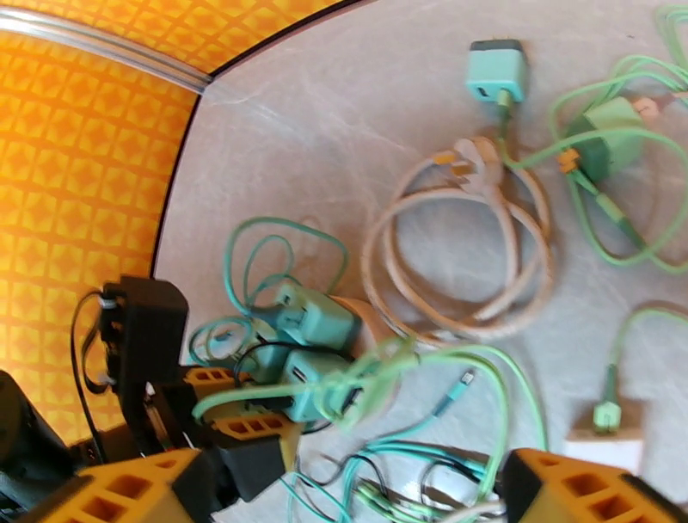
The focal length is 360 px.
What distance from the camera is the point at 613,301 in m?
0.17

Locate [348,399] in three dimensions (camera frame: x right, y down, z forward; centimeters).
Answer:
(-0.5, 6.7, 20.1)

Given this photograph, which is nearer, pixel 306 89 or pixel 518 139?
pixel 518 139

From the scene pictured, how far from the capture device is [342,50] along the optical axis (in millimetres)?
338

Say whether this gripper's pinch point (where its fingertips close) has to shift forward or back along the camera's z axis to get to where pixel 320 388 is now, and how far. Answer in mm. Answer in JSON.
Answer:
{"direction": "forward", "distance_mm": 103}

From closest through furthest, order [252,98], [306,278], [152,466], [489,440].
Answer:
[152,466] < [489,440] < [306,278] < [252,98]

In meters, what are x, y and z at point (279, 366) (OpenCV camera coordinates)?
(-0.050, 0.055, 0.226)

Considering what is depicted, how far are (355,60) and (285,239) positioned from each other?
0.20 metres

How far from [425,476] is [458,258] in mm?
152

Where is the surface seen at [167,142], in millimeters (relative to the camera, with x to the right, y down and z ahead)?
(-362, -265, 581)

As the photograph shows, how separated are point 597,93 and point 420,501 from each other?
0.31m

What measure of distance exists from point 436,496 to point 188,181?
1.776ft

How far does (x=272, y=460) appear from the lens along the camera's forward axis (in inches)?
7.43

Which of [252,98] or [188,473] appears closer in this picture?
[188,473]

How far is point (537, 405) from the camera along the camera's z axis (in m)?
0.19

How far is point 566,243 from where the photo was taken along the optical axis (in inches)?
7.46

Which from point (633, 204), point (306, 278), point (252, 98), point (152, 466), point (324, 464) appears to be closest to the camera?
point (152, 466)

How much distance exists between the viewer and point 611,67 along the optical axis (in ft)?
0.55

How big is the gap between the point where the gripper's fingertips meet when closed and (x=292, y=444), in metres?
0.13

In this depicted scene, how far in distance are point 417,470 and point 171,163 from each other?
2.127 feet

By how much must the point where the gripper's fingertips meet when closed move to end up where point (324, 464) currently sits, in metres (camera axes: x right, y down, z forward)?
(-0.030, 0.106, 0.188)

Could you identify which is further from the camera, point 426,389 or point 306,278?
point 306,278

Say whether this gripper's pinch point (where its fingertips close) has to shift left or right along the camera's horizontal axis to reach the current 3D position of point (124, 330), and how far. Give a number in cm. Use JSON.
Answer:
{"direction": "left", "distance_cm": 10.8}

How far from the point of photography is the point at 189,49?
0.49 m

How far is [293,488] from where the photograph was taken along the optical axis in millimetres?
295

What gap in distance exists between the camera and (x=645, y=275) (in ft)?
0.51

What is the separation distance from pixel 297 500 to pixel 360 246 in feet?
0.77
